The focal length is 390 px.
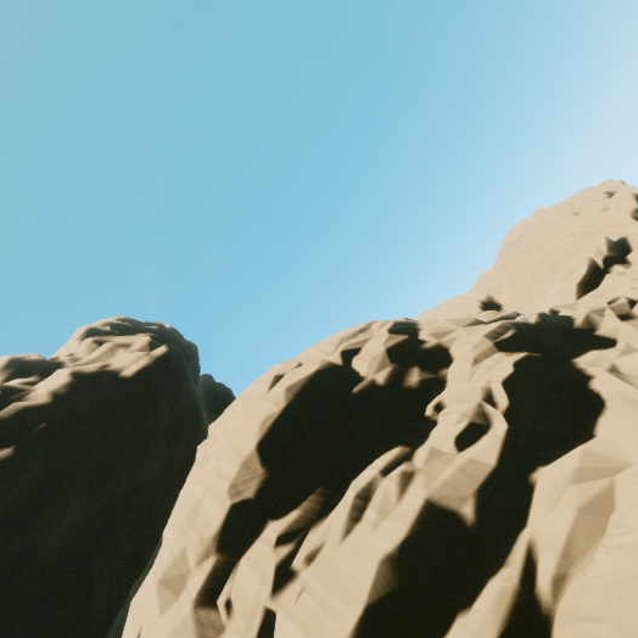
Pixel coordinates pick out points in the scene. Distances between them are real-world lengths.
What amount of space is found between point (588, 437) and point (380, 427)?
628 cm

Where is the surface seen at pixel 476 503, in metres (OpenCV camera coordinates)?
(4.10, 4.85, 10.81)

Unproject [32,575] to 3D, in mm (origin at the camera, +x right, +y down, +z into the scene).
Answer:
(-14581, 13004, 19252)

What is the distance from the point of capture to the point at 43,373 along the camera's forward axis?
30410 millimetres

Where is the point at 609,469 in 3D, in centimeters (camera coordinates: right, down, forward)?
(776, 403, 1128)

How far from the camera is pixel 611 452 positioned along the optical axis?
11.9 meters

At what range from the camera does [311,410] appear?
14.2m

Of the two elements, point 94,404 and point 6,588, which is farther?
point 94,404

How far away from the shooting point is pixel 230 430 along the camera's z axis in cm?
1435

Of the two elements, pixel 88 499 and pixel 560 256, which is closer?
pixel 88 499

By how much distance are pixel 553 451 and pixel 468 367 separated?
3.89 m

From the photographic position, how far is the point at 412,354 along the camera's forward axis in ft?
55.1

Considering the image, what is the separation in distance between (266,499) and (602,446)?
994cm

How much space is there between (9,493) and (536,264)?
122ft

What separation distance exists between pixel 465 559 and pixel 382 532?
1930 millimetres

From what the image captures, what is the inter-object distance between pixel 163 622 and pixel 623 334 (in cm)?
1881

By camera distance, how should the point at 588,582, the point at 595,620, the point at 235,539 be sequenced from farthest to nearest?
the point at 235,539 > the point at 588,582 > the point at 595,620

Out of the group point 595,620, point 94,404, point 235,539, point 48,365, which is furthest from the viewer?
point 48,365

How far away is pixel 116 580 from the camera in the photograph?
21255 mm

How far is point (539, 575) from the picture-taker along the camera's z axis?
8.97 m

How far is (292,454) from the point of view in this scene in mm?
12830

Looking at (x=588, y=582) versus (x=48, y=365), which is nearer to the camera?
(x=588, y=582)

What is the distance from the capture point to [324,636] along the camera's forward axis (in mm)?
8656
